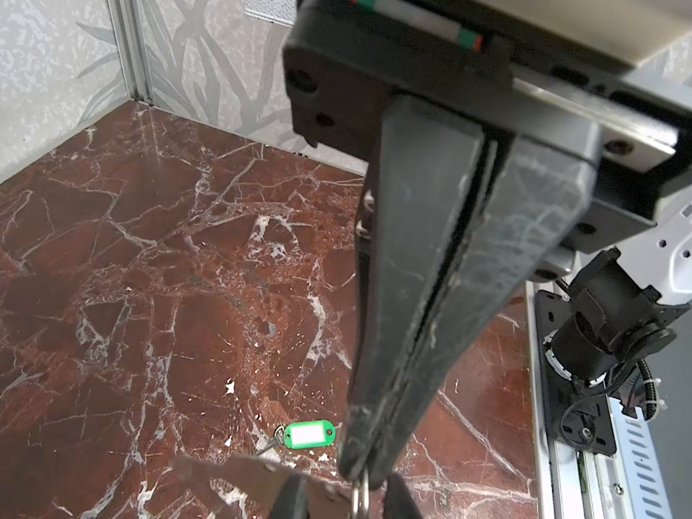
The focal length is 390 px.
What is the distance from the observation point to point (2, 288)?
0.42 meters

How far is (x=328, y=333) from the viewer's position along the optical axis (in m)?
0.45

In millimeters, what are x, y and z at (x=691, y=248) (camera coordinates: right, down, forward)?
(284, -8, 324)

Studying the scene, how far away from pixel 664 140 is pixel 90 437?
0.42m

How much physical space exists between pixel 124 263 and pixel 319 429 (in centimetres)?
29.5

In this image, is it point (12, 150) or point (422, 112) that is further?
point (12, 150)

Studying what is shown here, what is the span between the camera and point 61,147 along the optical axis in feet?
1.92

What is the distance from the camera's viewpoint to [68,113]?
63.1cm

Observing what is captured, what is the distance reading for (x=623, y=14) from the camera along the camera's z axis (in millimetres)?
75

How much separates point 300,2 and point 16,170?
631 mm

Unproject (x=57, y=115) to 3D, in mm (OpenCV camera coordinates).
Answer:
(-451, -209, 620)

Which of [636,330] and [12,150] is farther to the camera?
[12,150]

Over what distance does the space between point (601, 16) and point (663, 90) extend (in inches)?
0.95

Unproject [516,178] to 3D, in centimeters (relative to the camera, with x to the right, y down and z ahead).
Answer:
(3.4, -1.5, 7.9)

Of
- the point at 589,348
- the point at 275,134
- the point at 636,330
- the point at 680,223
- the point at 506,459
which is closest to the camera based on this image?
the point at 680,223

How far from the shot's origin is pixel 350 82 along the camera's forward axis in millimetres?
87

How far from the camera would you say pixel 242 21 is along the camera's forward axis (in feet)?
2.13

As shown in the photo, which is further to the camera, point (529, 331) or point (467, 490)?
point (529, 331)

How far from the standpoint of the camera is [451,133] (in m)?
0.08

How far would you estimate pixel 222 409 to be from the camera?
0.37 meters

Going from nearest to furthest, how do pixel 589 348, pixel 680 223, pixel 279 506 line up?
pixel 279 506 → pixel 680 223 → pixel 589 348

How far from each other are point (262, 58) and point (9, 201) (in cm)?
41.9

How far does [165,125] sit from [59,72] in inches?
6.16
